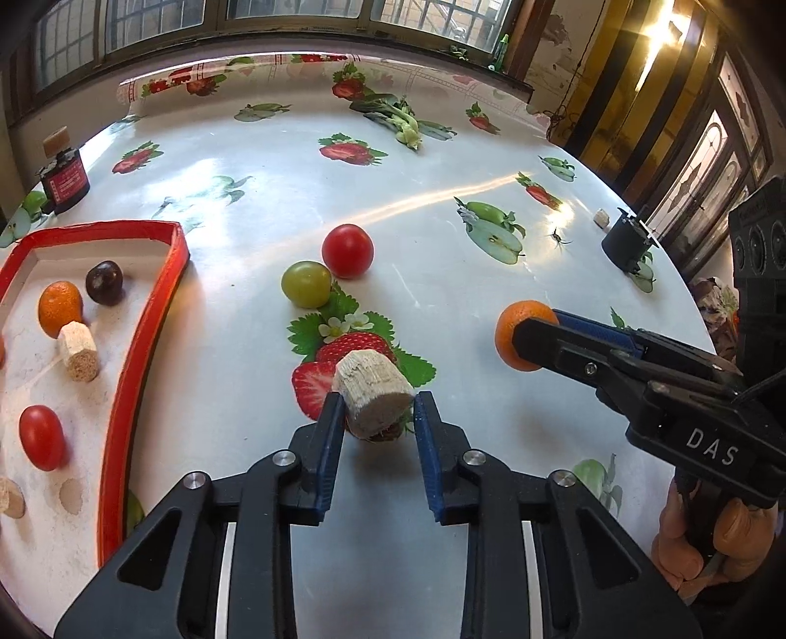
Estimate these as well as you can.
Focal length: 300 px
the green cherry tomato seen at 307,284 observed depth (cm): 15.5
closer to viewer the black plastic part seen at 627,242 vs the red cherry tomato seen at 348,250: red cherry tomato
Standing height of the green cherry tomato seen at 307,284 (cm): 2.2
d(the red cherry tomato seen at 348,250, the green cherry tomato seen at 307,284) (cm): 3.2
